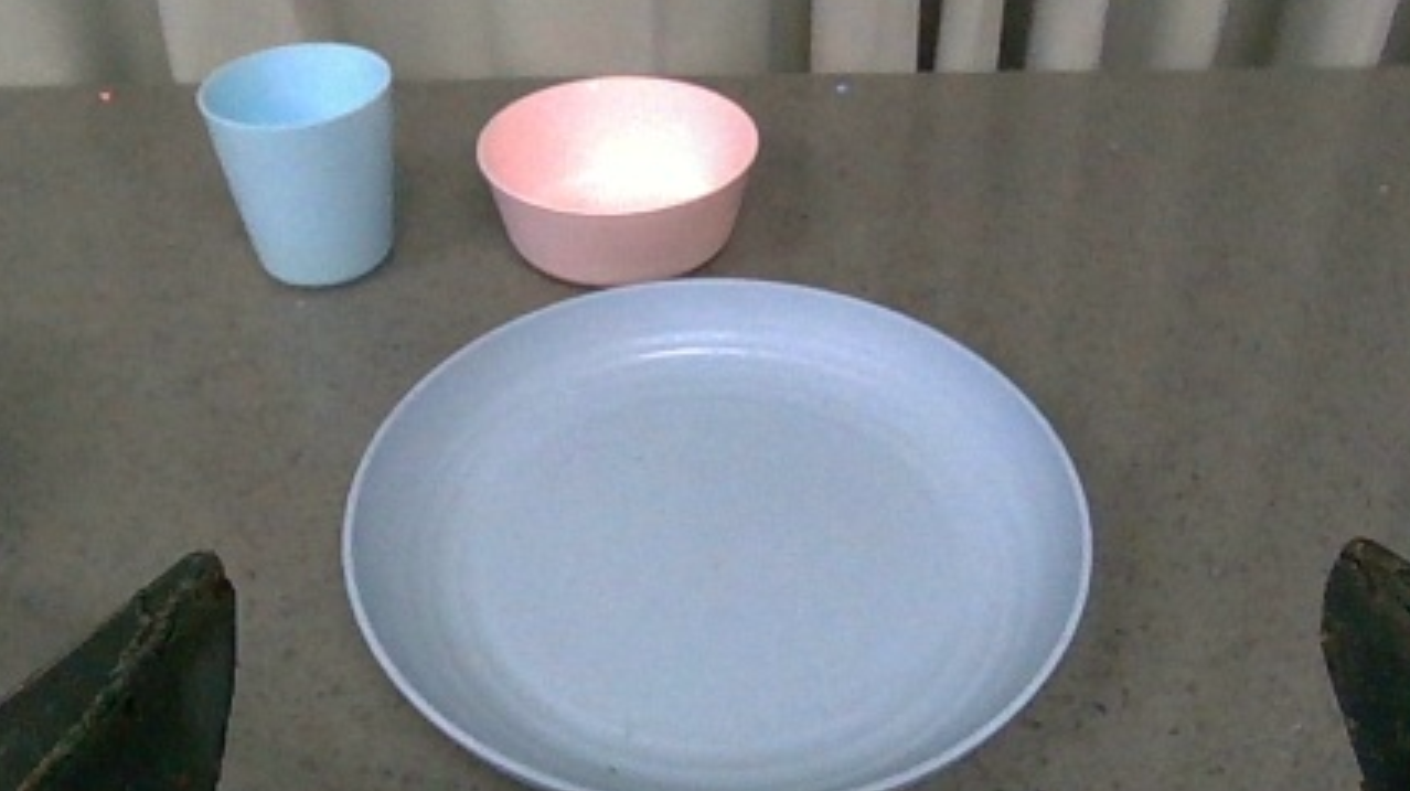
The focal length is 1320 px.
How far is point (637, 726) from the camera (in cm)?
36.3
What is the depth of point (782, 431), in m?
0.463
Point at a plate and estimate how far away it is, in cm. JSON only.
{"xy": [716, 544], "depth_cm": 41.9}
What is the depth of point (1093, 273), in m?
0.557
